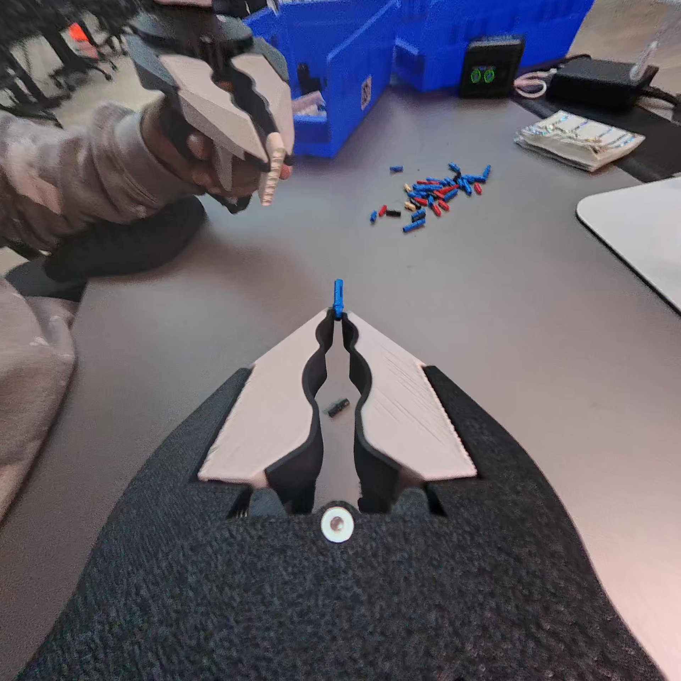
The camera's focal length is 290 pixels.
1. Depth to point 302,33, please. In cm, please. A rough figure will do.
50 cm from the camera.
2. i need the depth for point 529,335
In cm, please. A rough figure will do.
Approximately 21 cm.
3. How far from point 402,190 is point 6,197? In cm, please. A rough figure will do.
It comes to 40 cm.
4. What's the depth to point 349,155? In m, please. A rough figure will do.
I'd estimate 0.39 m.
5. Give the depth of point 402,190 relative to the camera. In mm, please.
About 330 mm.
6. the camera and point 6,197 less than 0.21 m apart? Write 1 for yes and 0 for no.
0
